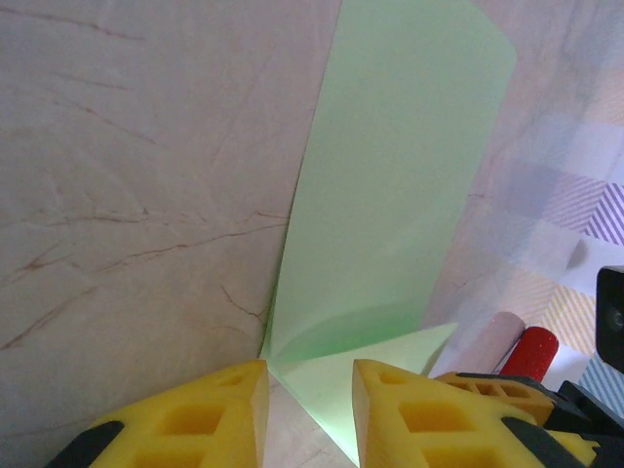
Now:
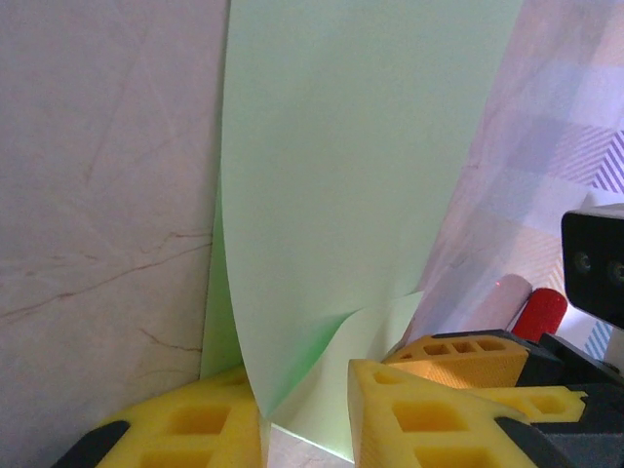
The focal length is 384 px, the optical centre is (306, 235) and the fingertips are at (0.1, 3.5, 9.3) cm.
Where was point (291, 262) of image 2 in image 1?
[331, 254]
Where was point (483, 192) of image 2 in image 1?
[483, 231]
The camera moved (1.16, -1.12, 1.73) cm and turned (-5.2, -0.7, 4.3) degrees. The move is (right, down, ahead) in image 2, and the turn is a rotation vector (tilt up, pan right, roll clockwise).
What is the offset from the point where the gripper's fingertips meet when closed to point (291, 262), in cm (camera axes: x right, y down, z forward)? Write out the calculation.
In image 1: (331, 254)
Lens distortion: small
Corrected for the turn = (331, 254) rotated by (5.2, 0.7, -4.3) degrees = (336, 217)
Disparity in x = 336 − 291 = 45 px
Pixels from centre = 336 − 306 = 30 px
Depth = (focal length × move right − pixels from centre × move ahead) / disparity = (384 × 1.16 − 30 × 1.73) / 45 = (445.44 − 51.9) / 45 = 393.54 / 45 = 8.7 cm
Right of the camera = (x − centre x) × depth / focal length = (291 − 306) × 8.7 / 384 = -0.3 cm
Down from the camera = (y − centre y) × depth / focal length = (262 − 235) × 8.7 / 384 = 0.6 cm
Offset = (right, down, depth) − fingertips = (-0.3, 0.6, 8.7) − (0.1, 3.5, 9.3) = (-0.4, -2.9, -0.6) cm
Is that point where the fingertips would close? no
